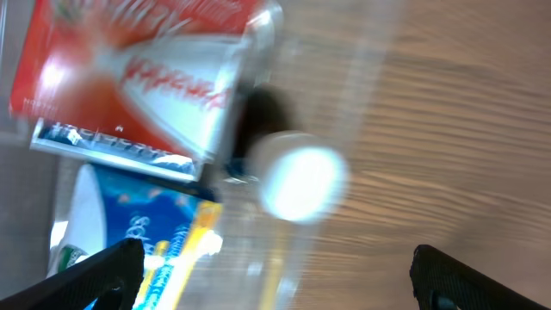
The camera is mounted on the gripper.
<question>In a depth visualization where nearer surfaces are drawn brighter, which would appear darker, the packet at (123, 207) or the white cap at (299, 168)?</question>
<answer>The packet.</answer>
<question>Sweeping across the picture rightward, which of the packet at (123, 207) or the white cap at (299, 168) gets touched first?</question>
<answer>The packet.</answer>
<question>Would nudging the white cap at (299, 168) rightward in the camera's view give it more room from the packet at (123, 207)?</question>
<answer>Yes.</answer>
